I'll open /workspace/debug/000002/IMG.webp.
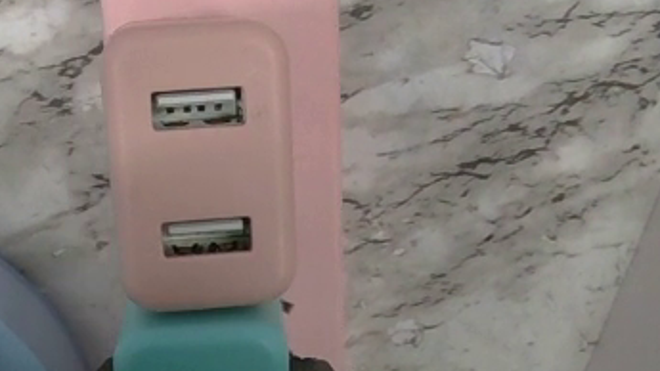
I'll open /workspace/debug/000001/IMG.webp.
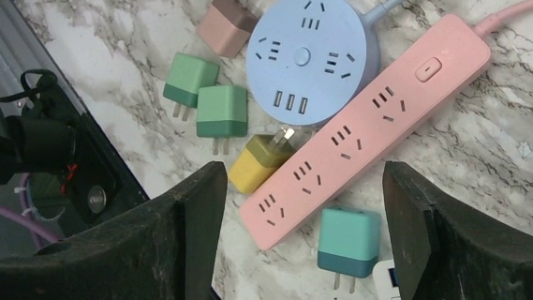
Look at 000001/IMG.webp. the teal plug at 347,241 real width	4.6 cm
